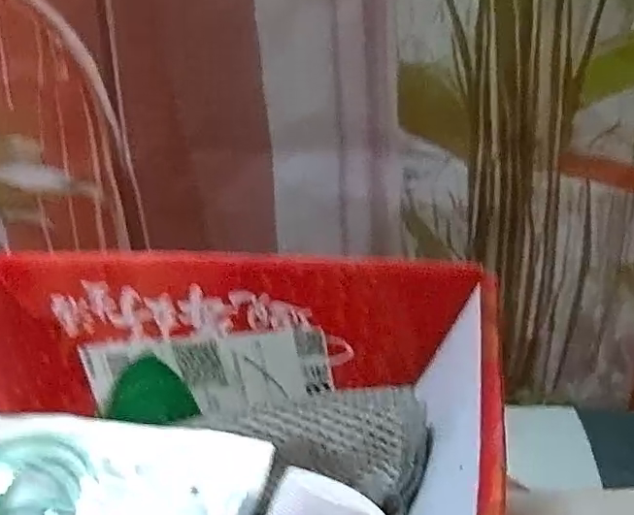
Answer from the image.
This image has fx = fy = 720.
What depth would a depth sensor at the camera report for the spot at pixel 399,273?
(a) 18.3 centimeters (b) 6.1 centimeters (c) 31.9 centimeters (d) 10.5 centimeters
(c)
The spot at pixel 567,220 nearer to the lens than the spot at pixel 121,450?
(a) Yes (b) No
(b)
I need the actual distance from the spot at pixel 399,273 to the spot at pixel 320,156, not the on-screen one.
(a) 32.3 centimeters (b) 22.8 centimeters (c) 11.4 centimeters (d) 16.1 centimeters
(b)
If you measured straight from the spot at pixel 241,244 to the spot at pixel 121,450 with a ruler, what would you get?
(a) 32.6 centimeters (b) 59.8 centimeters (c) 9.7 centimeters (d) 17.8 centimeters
(a)
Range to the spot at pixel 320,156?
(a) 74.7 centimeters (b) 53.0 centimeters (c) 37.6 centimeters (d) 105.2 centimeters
(b)
